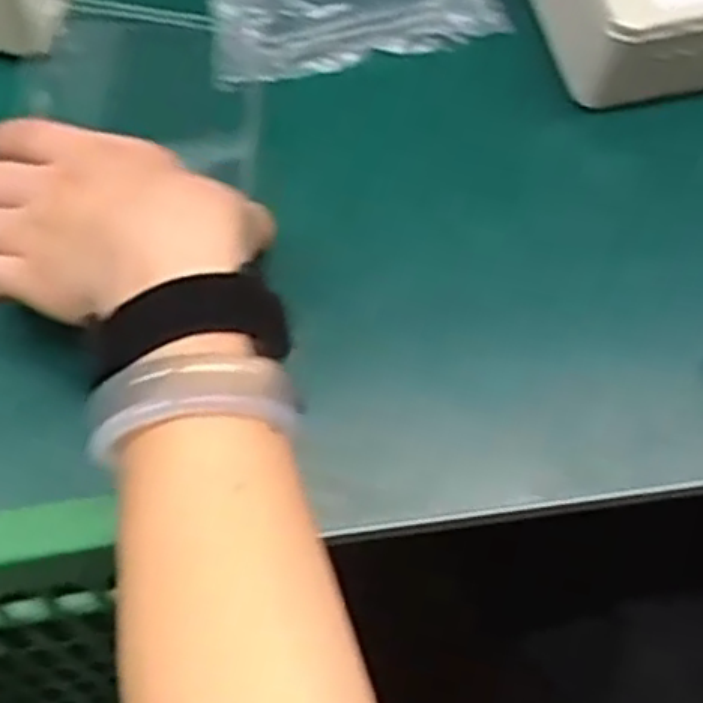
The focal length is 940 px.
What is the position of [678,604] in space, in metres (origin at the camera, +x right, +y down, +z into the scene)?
(0.169, 0.133, 0.500)

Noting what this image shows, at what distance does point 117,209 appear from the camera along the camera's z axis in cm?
32.1

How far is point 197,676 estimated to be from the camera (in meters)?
0.251

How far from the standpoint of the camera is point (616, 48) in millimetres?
434

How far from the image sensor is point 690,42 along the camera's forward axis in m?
0.442

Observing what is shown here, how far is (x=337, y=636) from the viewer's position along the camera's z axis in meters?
0.265

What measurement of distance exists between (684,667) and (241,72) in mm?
372

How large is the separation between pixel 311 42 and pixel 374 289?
125 millimetres

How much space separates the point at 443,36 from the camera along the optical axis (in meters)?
0.483

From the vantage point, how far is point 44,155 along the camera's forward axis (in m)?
0.370

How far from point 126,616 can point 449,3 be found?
35.2 centimetres

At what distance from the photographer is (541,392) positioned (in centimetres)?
50.3

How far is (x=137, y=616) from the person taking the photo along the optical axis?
0.257 m

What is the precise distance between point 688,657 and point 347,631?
0.291m

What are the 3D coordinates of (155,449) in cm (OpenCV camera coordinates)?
(-5.7, 2.9, 26.6)

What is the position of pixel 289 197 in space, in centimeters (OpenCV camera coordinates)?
(-3.3, -7.6, 47.5)
